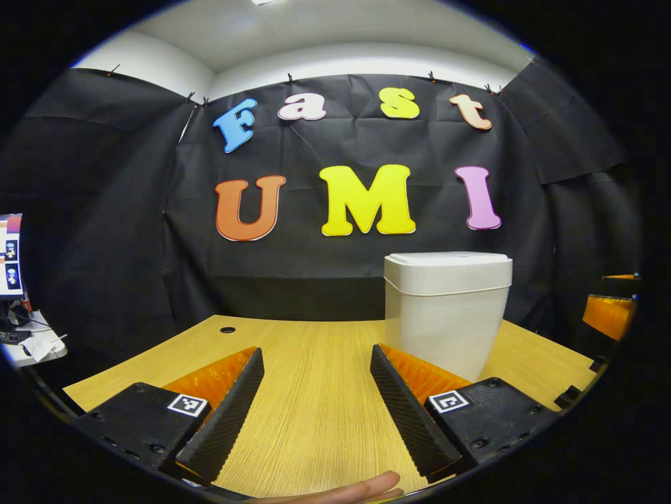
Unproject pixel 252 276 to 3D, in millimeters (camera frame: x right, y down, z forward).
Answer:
(-292, 96, 745)

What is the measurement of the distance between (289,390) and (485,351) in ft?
1.13

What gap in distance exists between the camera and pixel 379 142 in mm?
784

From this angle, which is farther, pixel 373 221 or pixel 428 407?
pixel 373 221

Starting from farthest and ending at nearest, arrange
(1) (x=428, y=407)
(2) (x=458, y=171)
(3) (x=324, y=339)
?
(2) (x=458, y=171) > (3) (x=324, y=339) > (1) (x=428, y=407)

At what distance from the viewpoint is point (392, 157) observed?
77.7 cm

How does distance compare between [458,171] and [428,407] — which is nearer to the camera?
[428,407]

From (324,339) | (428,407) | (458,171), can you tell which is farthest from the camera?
(458,171)

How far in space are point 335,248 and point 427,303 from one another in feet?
1.69

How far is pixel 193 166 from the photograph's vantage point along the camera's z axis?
73.7 cm

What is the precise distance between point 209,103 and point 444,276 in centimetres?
127.8

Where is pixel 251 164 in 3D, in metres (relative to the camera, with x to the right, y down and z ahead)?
(-0.322, -0.397, 0.775)

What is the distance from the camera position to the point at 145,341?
0.56m

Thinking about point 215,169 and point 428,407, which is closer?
point 428,407

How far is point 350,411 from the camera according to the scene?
0.27 metres

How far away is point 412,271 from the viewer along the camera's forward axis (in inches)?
10.50

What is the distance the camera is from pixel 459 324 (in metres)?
0.26

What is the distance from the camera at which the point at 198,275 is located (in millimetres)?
751

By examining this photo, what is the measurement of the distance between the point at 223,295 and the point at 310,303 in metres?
0.34

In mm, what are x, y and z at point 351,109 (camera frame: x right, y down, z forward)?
(86, -706, 789)

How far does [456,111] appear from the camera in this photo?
73.8cm

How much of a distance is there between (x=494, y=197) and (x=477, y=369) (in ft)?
2.54

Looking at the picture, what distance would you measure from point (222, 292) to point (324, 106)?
981 millimetres
